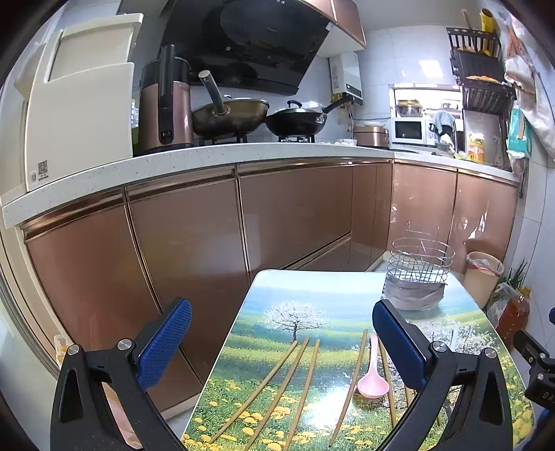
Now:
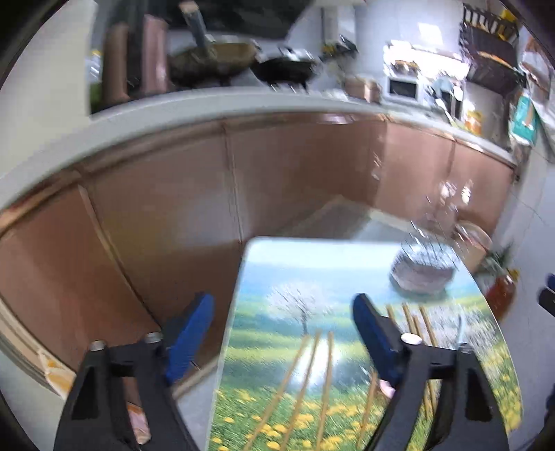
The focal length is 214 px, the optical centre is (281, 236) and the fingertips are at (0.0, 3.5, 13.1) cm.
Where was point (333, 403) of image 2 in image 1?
[312, 400]
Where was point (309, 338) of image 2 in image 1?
[297, 344]
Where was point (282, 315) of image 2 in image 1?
[277, 326]
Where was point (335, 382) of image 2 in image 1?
[316, 382]
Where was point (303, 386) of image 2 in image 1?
[285, 382]
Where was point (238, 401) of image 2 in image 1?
[225, 389]
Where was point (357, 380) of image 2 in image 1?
[337, 382]
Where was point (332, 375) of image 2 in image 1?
[314, 376]
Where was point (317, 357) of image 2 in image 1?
[302, 360]
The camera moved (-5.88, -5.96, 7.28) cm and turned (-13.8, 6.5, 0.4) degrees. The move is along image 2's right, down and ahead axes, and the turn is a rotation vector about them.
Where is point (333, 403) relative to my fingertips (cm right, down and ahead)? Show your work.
Same point in image 1: (312, 400)
Lens distortion: too large to triangulate
Estimated depth ≈ 22.8 cm
Right of the camera ≈ 7.3 cm
Down from the camera ≈ 23.6 cm
Offset = (right, down, depth) − fingertips = (7.3, 23.6, 22.8) − (0.0, 3.5, 13.1) = (7.3, 20.1, 9.7) cm
Between the fingers? no
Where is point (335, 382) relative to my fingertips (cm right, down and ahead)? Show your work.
Same point in image 1: (316, 382)
Lens distortion: too large to triangulate
Estimated depth ≈ 25.6 cm
Right of the camera ≈ 8.0 cm
Down from the camera ≈ 21.6 cm
Offset = (right, down, depth) − fingertips = (8.0, 21.6, 25.6) − (0.0, 3.5, 13.1) = (8.0, 18.1, 12.5) cm
Between the fingers? no
